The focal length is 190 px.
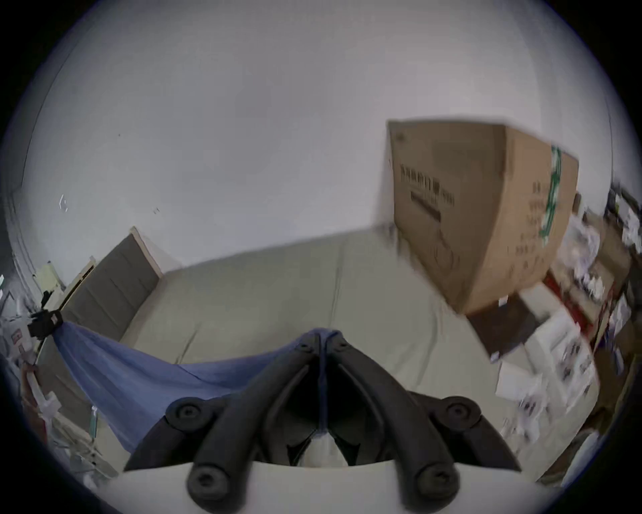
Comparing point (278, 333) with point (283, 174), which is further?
point (283, 174)

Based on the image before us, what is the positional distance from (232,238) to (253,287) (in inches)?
14.09

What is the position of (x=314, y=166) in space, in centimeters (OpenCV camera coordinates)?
(-3.0, -39.3, 76.5)

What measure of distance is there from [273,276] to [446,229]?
0.651 m

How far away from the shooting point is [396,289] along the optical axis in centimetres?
58.3

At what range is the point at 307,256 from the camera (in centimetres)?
82.5

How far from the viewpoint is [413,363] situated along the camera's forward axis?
1.241 ft

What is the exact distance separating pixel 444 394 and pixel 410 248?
0.568 metres

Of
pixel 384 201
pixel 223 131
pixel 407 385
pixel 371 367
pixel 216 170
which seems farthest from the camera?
pixel 384 201

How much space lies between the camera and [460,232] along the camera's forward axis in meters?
0.409

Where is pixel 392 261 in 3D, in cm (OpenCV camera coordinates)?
(27.2, 1.7, 69.3)

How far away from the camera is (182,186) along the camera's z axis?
0.739 metres

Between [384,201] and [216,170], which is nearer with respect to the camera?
[216,170]

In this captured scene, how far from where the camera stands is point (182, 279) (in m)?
0.892

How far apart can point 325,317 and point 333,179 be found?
1.919 feet

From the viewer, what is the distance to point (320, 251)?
0.841 metres

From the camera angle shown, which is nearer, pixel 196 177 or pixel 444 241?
pixel 444 241

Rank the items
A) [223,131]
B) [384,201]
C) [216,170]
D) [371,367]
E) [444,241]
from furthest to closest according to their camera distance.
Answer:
[384,201] > [216,170] > [223,131] > [444,241] > [371,367]

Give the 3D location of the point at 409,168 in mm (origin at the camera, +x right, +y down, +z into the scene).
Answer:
(334, -339, 622)

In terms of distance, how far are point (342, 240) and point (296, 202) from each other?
0.281 m

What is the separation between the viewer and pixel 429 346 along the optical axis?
40.1 centimetres

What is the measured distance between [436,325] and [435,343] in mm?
59

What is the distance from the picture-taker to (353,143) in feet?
2.339
